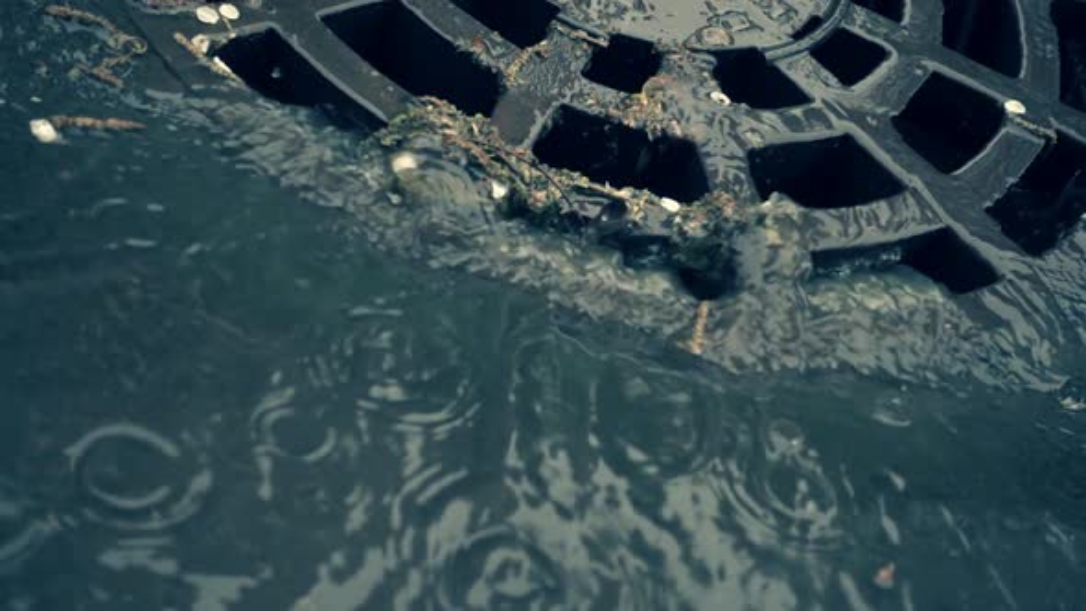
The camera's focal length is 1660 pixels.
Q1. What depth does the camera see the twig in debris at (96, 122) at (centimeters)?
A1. The distance from the camera to the twig in debris at (96, 122) is 74.9 centimeters.

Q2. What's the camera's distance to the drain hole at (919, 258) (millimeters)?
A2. The estimated depth of the drain hole at (919, 258) from the camera is 813 millimeters.

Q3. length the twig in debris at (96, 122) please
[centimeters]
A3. The longest visible dimension of the twig in debris at (96, 122) is 4.3 centimeters.

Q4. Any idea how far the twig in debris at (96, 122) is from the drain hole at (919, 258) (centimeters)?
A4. The vector from the twig in debris at (96, 122) to the drain hole at (919, 258) has a length of 39.6 centimeters.

